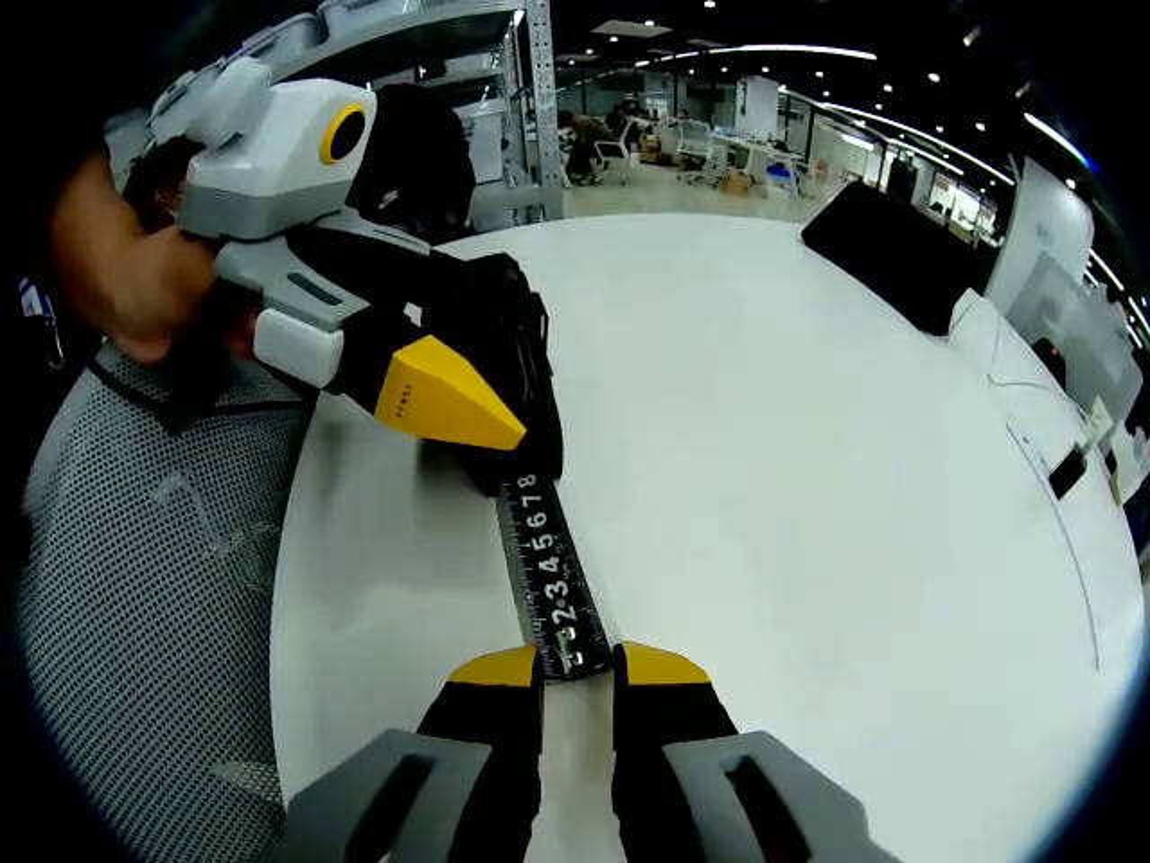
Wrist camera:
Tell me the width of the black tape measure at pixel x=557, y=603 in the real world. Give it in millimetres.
24 mm

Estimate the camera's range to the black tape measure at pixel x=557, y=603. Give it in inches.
4.6 in

